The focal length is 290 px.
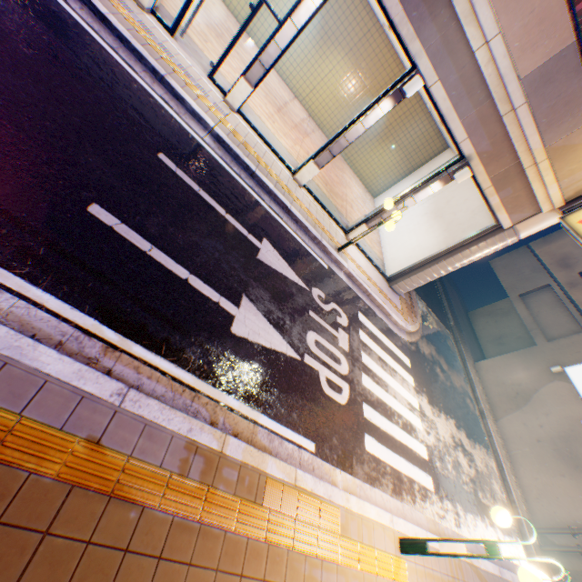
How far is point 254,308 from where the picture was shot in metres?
5.64

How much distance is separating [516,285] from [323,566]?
21.0m

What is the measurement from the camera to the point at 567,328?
15773 mm

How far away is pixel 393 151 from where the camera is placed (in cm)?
1532

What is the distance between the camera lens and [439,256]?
10969 mm

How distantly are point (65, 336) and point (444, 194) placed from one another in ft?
47.0

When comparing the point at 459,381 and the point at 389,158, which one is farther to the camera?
the point at 389,158

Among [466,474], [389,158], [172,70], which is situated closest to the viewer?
[172,70]

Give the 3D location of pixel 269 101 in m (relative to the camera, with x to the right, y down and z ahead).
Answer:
(-0.82, -7.31, 11.22)

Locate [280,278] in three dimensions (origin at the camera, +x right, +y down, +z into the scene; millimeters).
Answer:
(-243, -286, 6770)

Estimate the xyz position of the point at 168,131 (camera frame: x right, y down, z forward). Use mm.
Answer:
(-2569, -3353, 6113)

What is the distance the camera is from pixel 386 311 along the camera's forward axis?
417 inches

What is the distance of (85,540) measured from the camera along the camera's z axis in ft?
8.09

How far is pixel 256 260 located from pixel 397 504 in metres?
6.07

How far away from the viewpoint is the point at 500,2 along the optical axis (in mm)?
6090

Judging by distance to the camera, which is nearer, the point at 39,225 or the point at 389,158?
the point at 39,225

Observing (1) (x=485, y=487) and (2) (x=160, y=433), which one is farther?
(1) (x=485, y=487)

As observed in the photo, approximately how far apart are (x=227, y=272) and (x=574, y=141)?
9503mm

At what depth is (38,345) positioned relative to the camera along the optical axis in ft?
9.22

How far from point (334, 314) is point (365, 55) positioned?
12.2 meters

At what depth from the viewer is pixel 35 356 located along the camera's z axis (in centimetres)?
276

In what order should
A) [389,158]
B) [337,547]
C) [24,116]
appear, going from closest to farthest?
[24,116], [337,547], [389,158]

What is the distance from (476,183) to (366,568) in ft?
32.7
